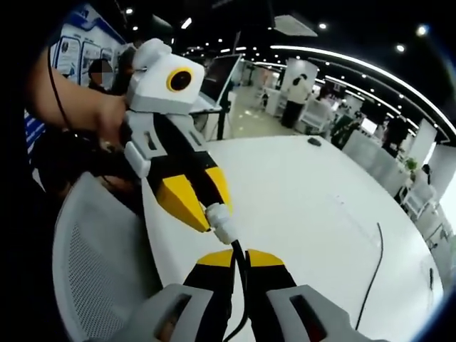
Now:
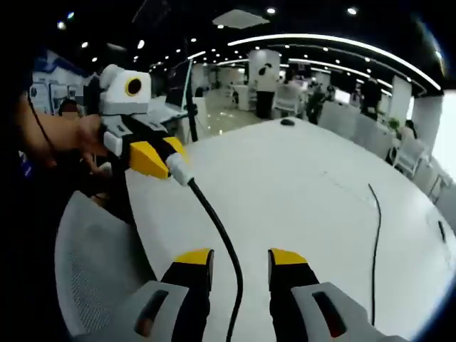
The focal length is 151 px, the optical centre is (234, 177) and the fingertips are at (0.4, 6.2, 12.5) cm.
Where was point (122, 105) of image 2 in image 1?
[157, 101]
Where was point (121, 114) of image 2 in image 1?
[154, 112]
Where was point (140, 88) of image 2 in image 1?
[187, 85]
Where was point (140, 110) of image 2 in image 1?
[180, 110]
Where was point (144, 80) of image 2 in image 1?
[195, 75]
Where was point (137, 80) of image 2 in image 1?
[186, 73]
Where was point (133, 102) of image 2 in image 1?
[174, 99]
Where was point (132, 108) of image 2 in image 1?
[171, 107]
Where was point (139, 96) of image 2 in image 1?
[183, 94]
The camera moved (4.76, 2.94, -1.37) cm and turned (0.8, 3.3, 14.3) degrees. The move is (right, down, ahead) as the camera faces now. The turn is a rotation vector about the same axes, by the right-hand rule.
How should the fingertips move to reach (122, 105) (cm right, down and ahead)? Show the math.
In image 1: (157, 101)
Lens distortion: too large to triangulate
Depth: about 14.1 cm
Right of the camera: about -14.8 cm
Down from the camera: about -9.4 cm
Offset = (right, down, depth) - fingertips = (-14.8, -9.4, 14.1) - (0.4, 6.2, 12.5) = (-15.2, -15.6, 1.6) cm
Is that point where the fingertips would close? no
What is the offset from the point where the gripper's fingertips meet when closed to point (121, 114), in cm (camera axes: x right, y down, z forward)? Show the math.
In image 1: (154, 112)
Lens distortion: too large to triangulate
Depth: about 14.8 cm
Right of the camera: about -15.2 cm
Down from the camera: about -8.5 cm
Offset = (right, down, depth) - fingertips = (-15.2, -8.5, 14.8) - (0.4, 6.2, 12.5) = (-15.6, -14.7, 2.3) cm
Is that point where the fingertips would close? no
